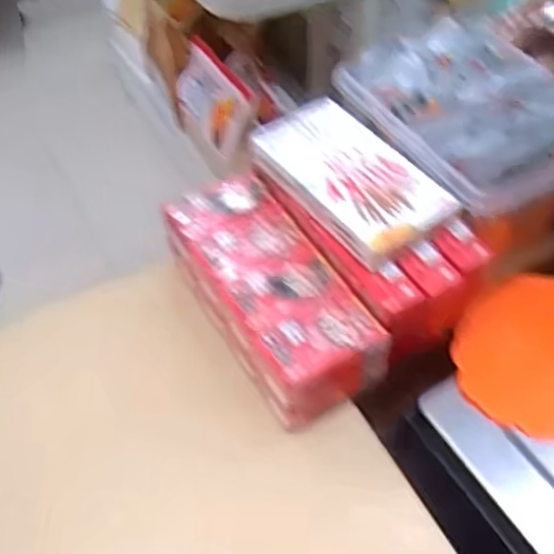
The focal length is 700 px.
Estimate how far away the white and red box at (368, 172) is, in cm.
54.6
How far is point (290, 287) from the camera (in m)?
0.524
